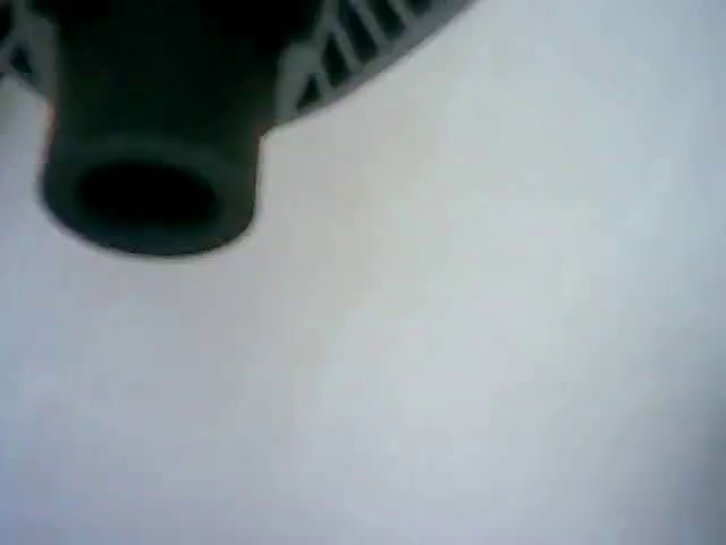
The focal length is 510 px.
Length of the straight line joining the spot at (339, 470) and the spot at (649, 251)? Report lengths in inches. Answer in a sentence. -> The vector from the spot at (339, 470) to the spot at (649, 251) has a length of 6.7 in.
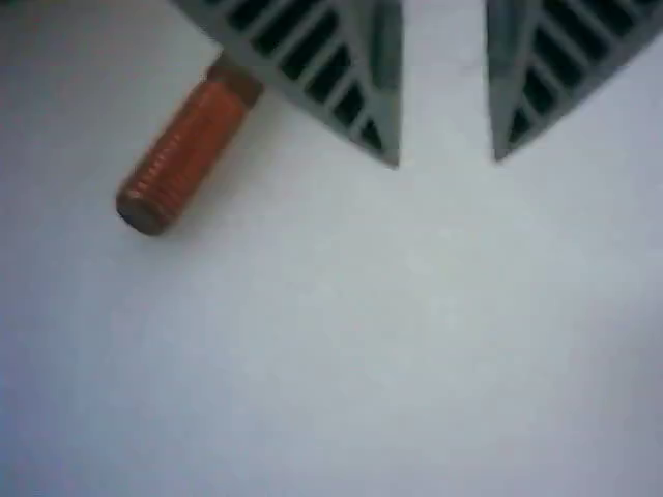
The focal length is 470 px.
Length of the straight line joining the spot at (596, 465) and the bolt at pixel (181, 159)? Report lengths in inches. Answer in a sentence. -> The vector from the spot at (596, 465) to the bolt at pixel (181, 159) has a length of 8.7 in.
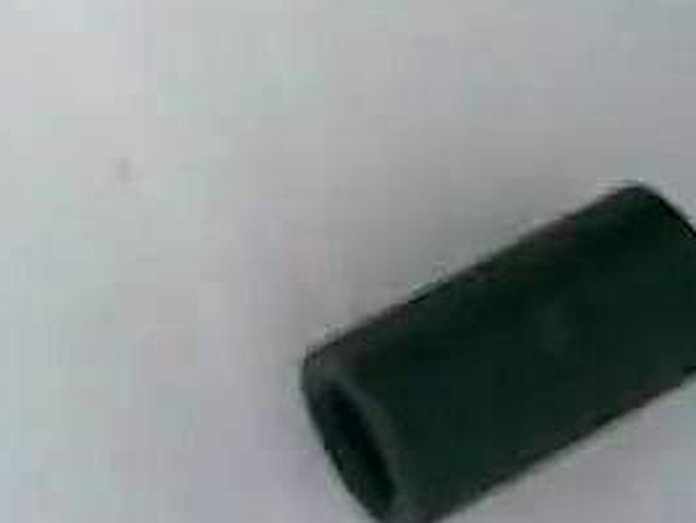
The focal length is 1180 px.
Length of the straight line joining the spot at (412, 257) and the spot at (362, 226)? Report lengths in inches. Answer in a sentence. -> The vector from the spot at (412, 257) to the spot at (362, 226) has a length of 0.5 in.
